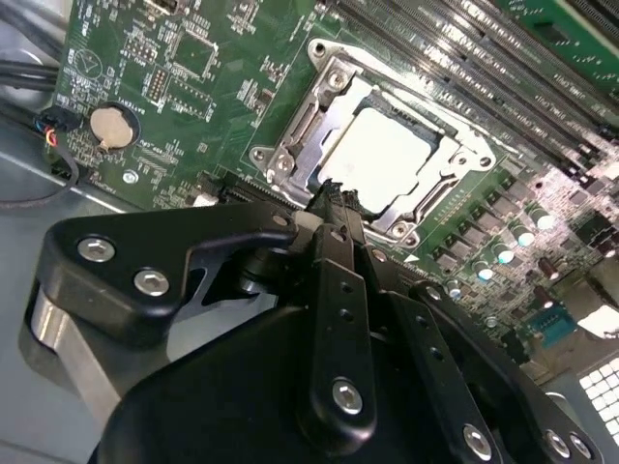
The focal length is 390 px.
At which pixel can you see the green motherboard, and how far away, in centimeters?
(193, 87), 17.2 centimeters

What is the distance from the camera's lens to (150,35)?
16.1 centimetres

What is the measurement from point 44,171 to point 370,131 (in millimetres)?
163

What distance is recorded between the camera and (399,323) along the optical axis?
0.090 m

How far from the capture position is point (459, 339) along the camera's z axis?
10.3cm

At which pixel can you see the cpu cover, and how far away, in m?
(329, 73), 0.159 m

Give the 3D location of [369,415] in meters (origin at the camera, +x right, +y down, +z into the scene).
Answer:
(0.010, 0.030, 0.061)

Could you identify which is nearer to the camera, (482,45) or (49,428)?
(49,428)

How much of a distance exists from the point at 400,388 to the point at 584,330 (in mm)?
200

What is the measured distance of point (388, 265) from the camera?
0.403 ft

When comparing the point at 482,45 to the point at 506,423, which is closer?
the point at 506,423

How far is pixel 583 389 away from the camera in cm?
20.7

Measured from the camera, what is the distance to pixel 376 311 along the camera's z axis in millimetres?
103

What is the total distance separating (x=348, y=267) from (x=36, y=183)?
16.8 cm

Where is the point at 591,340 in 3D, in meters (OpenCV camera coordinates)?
(0.160, 0.062, 0.213)

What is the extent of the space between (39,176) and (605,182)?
0.876ft

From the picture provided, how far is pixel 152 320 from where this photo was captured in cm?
6.6

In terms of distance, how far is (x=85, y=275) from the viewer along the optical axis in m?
0.065

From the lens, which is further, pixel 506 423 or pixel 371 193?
pixel 371 193
